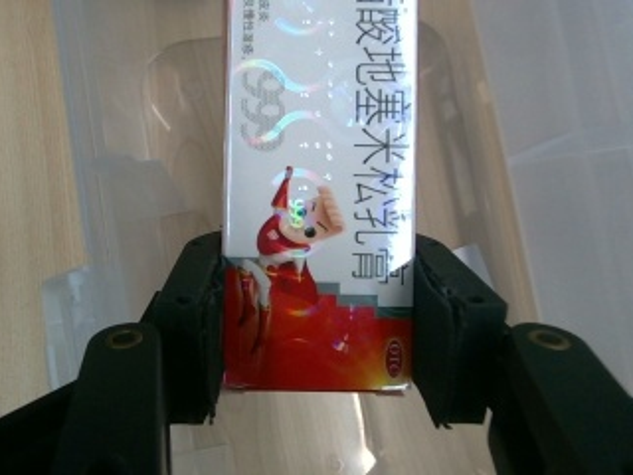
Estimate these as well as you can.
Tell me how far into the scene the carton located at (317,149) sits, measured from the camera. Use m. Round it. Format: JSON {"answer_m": 0.09}
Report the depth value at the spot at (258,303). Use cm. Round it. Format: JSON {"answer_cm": 9}
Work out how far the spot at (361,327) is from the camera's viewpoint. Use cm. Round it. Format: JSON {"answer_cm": 9}
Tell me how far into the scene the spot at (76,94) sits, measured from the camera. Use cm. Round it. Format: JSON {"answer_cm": 22}
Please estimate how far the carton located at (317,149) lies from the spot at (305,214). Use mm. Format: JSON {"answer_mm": 14}
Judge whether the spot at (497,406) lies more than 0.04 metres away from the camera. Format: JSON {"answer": true}
